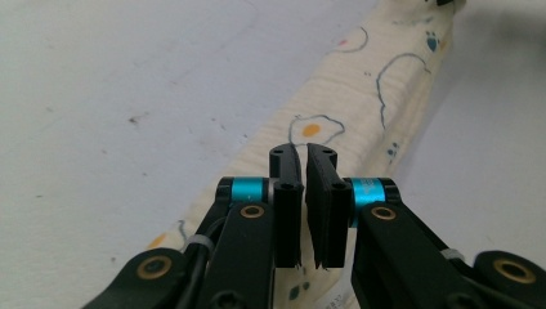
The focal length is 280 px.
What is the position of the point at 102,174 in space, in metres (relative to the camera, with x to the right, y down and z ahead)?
(-0.098, 0.011, 0.160)

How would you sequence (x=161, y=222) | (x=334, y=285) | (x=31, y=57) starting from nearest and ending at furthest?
1. (x=334, y=285)
2. (x=161, y=222)
3. (x=31, y=57)

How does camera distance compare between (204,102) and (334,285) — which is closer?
(334,285)

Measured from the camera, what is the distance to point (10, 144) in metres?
0.168

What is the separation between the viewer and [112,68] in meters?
0.210

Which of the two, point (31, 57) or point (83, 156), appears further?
point (31, 57)

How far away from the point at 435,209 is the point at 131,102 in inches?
8.05

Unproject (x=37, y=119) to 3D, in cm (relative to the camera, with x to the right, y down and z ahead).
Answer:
(-15.3, -2.3, 18.0)

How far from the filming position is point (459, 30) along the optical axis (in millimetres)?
263

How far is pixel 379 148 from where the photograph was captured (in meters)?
0.165

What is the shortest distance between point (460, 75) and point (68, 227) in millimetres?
289

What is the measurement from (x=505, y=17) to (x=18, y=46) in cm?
44.2

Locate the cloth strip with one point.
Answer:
[361, 83]

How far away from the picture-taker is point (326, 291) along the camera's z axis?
11.5 centimetres

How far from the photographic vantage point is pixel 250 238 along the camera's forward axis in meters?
0.060

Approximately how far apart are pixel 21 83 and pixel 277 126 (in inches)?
7.32

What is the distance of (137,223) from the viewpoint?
0.476ft

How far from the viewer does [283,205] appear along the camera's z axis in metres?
0.079
